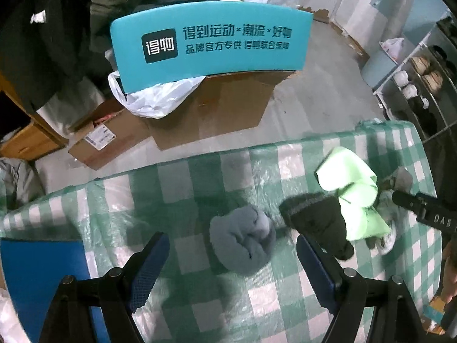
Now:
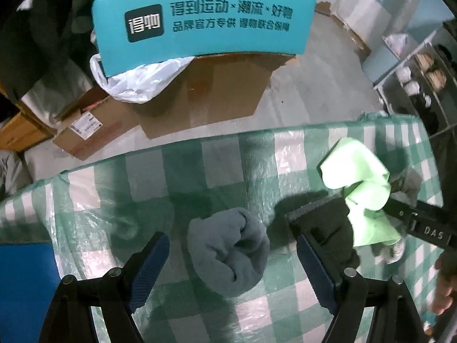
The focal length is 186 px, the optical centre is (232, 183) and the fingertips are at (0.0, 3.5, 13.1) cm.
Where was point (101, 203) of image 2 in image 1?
[135, 205]
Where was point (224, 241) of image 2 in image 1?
[241, 230]
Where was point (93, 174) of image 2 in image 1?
[128, 181]
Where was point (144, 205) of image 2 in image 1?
[173, 206]
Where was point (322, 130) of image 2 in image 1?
[317, 142]
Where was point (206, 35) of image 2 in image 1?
[215, 57]
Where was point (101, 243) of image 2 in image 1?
[135, 239]
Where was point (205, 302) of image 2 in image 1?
[223, 287]
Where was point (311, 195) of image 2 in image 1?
[309, 196]
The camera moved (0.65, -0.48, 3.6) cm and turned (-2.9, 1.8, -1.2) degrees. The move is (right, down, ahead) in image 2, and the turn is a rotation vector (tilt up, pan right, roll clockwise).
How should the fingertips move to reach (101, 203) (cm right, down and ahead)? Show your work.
Match in image 1: (135, 205)
Lens distortion: too large to triangulate
Depth by eye ≈ 11.8 cm
Right of the camera ≈ -10.1 cm
Down from the camera ≈ 1.6 cm
From the fingertips = (right, down, depth) − fingertips = (-10.1, 1.6, 11.8) − (0.0, 3.5, 13.1) = (-10.1, -1.9, -1.3) cm
Between the fingers? no
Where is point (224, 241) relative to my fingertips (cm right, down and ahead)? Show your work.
Match in image 1: (241, 230)
Lens distortion: small
With the camera's turn undone = (241, 230) rotated by (2.9, -1.8, 1.2) degrees = (234, 220)
Disparity in y = 220 − 241 = -21 px
Pixels from centre = 220 − 183 = 37 px
Depth = (focal length × move down − pixels from centre × move ahead) / disparity = (186 × (-0.48) − 37 × 3.6) / (-21) = (-89.28 − 133.2) / (-21) = -222.48 / (-21) = 10.6 cm
Right of the camera = (x − centre x) × depth / focal length = (224 − 232) × 10.6 / 186 = -0.5 cm
Down from the camera = (y − centre y) × depth / focal length = (241 − 183) × 10.6 / 186 = 3.3 cm
From the fingertips = (right, down, depth) − fingertips = (-0.5, 3.3, 10.6) − (0.0, 3.5, 13.1) = (-0.5, -0.2, -2.5) cm
Between the fingers? yes
